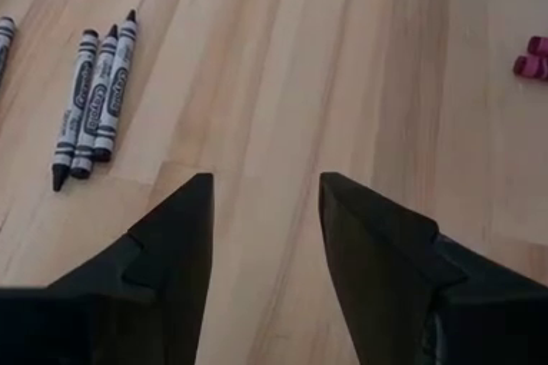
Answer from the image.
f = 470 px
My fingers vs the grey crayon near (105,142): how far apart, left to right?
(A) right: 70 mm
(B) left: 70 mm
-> (B) left: 70 mm
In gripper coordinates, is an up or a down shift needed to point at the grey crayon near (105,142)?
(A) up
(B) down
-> (B) down
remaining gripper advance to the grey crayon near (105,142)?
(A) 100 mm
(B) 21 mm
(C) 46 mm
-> (A) 100 mm
